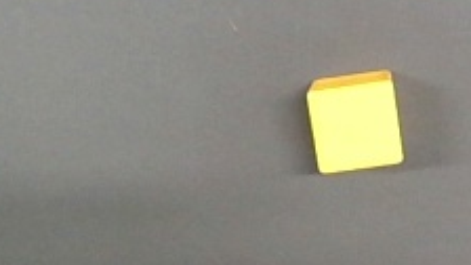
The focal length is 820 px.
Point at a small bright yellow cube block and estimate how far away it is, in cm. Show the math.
Location: (352, 108)
Opposite edges: (348, 77), (360, 168)
Apparent span = sqrt((360 - 348)^2 + (168 - 77)^2) = 92 px
Actual span: about 5.4 cm
Depth = focal length * actual span / apparent span = 820 * 5.4 / 92 = 48.1 cm
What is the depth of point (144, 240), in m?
0.549
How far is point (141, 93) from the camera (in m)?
0.526
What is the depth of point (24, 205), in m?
0.544
